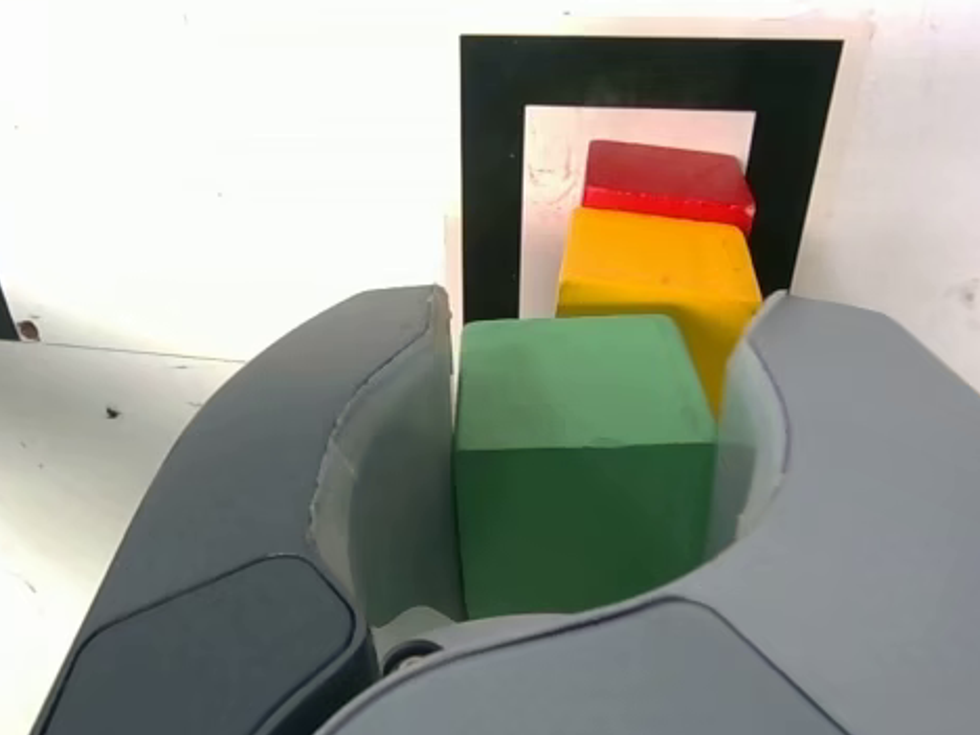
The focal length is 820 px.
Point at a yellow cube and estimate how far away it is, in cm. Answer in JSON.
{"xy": [681, 269], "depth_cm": 17.1}
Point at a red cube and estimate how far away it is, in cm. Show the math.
Pixel: (629, 179)
Opposite edges: (587, 169), (753, 197)
Apparent span = √((753 − 587)² + (197 − 169)²) = 168 px
True span ≈ 4.0 cm
Distance = focal length × true span ÷ apparent span = 820 × 4.0 ÷ 168 = 19.5 cm
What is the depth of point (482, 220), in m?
0.247
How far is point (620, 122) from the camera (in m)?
0.224
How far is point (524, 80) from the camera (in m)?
0.223
